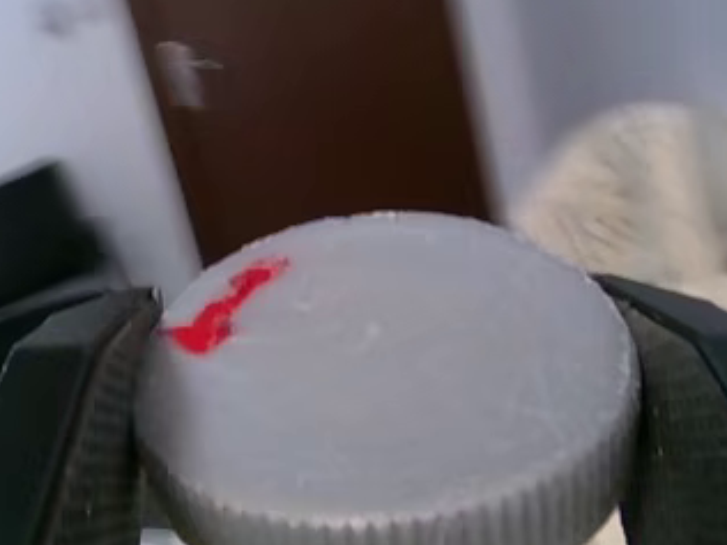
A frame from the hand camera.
Question: distance from camera to the round grey screw lid near 385,403?
(1) 15.0 cm
(2) 8.6 cm
Answer: (2) 8.6 cm

Question: Tell me the distance from the viewpoint to the spot at pixel 712,419.
(1) 52.5 cm
(2) 7.5 cm
(3) 14.3 cm
(4) 27.4 cm
Answer: (2) 7.5 cm

Question: Quick one: depth of the spot at pixel 196,481?
(1) 8.0 cm
(2) 16.0 cm
Answer: (1) 8.0 cm

Question: Tell me the distance from the viewpoint to the spot at pixel 189,474.
(1) 14.0 cm
(2) 8.1 cm
Answer: (2) 8.1 cm

Question: Which of the spot at pixel 638,401 and the spot at pixel 3,479 is at the front, depth-wise?
(1) the spot at pixel 638,401
(2) the spot at pixel 3,479
Answer: (2) the spot at pixel 3,479

